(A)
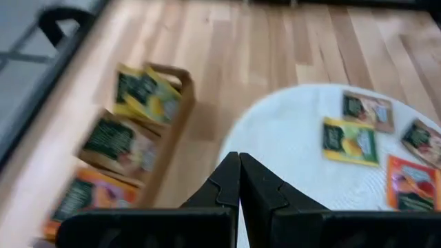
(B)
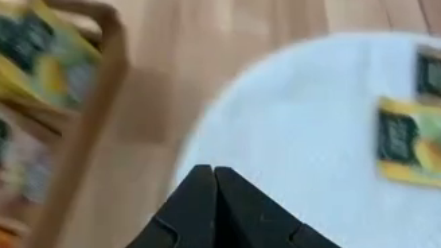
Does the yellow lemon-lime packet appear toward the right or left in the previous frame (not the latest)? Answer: left
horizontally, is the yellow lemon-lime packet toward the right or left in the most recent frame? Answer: left
